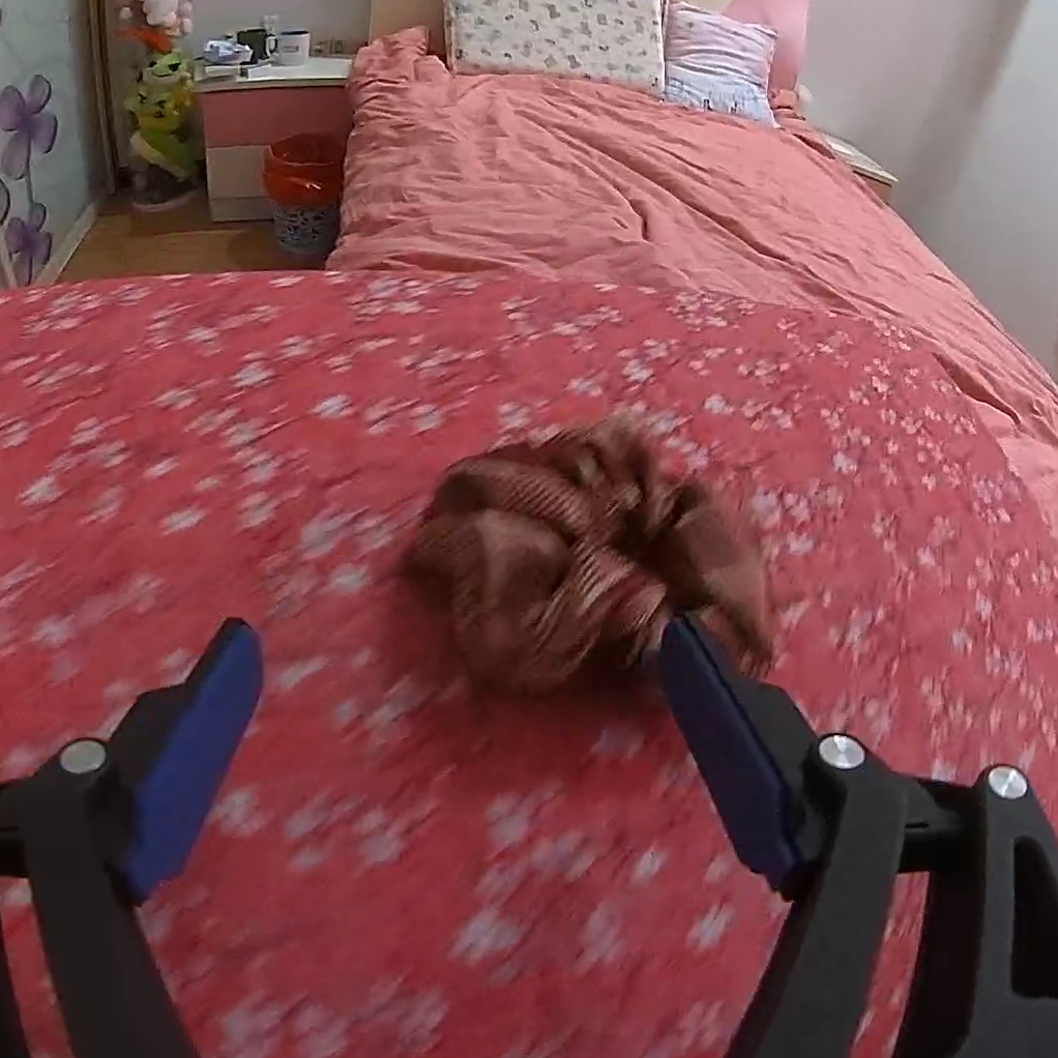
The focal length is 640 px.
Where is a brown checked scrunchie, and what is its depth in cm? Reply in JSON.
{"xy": [588, 555], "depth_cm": 14.2}
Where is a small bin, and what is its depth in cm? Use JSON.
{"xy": [303, 193], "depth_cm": 143.1}
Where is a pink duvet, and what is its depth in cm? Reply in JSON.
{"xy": [624, 187], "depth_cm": 103.9}
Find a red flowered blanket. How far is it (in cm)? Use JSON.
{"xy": [55, 519], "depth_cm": 16.2}
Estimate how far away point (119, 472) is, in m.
0.178
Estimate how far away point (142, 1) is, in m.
1.236
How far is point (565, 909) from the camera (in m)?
0.116
